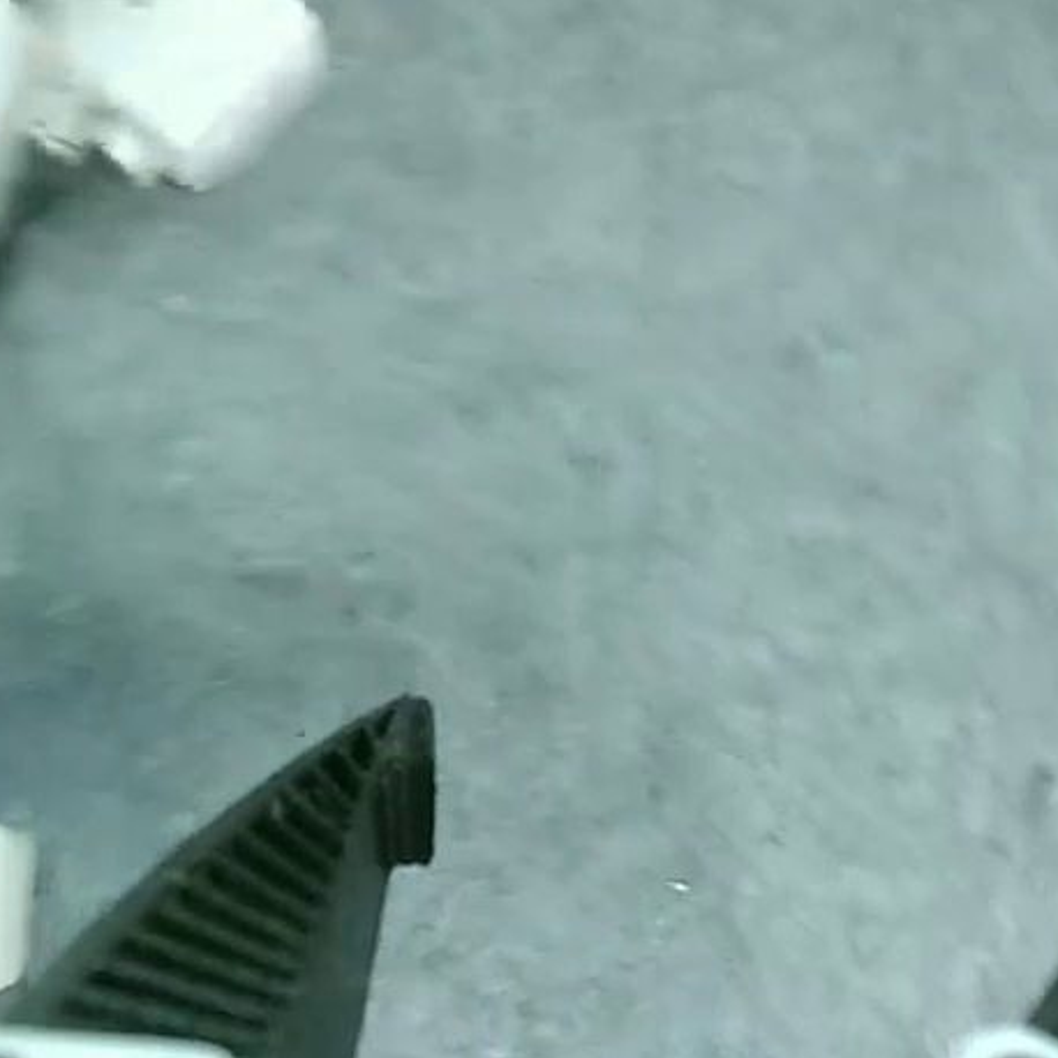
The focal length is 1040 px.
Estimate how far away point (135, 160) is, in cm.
23.8
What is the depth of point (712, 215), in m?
0.255
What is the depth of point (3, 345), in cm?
22.9
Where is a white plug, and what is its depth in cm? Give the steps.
Location: (179, 70)
Endpoints: (49, 67), (319, 79)
Size in the image = √((319 − 49)² + (79 − 67)²) = 270 px
Real size ≈ 6.0 cm
Distance = focal length × real size / size in the image = 1040 × 6.0 / 270 = 23.1 cm
